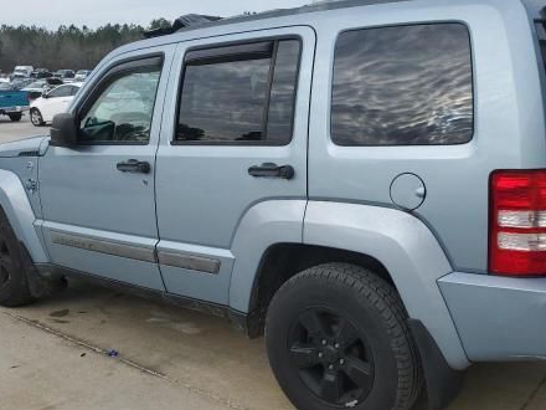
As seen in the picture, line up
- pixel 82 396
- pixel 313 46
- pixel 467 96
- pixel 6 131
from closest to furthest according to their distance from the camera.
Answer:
pixel 467 96 < pixel 313 46 < pixel 82 396 < pixel 6 131

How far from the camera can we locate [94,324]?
447 cm

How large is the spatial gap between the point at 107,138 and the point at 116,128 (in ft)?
0.30

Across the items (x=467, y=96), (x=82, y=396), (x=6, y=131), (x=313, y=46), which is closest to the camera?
(x=467, y=96)

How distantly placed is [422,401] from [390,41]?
1.80 meters

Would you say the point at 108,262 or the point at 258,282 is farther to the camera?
the point at 108,262

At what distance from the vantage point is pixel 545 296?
2243mm

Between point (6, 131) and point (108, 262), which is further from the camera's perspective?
point (6, 131)

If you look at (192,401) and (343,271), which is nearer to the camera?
(343,271)

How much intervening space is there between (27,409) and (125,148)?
58.3 inches

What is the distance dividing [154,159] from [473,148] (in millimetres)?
1790

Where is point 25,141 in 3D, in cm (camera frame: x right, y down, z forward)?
(-172, -44, 454)

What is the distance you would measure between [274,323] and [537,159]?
4.61 ft

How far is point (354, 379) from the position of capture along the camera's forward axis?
278 centimetres

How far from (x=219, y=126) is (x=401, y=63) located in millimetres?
1034

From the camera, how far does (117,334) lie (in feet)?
14.1

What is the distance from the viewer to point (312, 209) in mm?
2787

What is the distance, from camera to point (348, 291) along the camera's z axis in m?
2.67

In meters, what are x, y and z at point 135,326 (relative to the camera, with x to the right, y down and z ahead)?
(-0.95, 0.84, 4.42)

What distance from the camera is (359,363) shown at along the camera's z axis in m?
2.76

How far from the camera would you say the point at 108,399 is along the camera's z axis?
337 cm

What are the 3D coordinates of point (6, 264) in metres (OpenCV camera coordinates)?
(-1.91, 0.43, 4.66)

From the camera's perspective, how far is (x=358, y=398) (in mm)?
2794
